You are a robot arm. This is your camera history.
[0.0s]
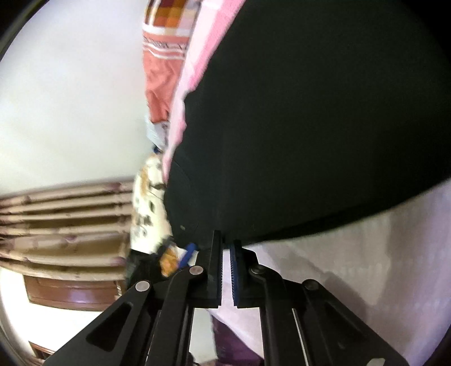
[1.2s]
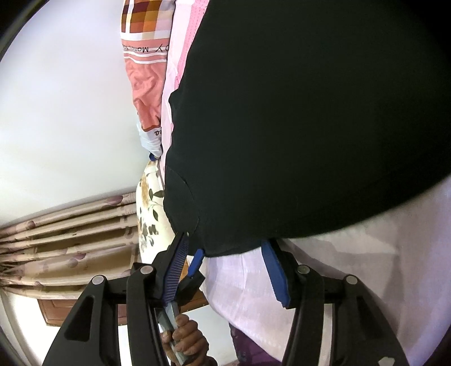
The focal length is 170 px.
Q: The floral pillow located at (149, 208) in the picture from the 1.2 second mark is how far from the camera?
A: About 747 mm.
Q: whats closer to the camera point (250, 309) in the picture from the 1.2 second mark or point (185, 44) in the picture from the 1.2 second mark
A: Point (250, 309) in the picture from the 1.2 second mark.
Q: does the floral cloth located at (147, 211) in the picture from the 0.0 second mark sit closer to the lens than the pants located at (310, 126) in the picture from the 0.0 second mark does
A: No.
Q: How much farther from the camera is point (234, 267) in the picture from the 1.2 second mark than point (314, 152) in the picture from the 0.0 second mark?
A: 124 mm.
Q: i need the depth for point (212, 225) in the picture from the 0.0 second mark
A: About 209 mm.
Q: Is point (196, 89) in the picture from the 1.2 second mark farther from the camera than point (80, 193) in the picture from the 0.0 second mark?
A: No.
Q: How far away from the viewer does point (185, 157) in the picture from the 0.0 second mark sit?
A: About 248 mm.
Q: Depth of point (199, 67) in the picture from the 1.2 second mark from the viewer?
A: About 131 mm.
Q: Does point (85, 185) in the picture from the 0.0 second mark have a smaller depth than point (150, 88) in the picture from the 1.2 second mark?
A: No.
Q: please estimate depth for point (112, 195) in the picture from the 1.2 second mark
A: About 1102 mm.
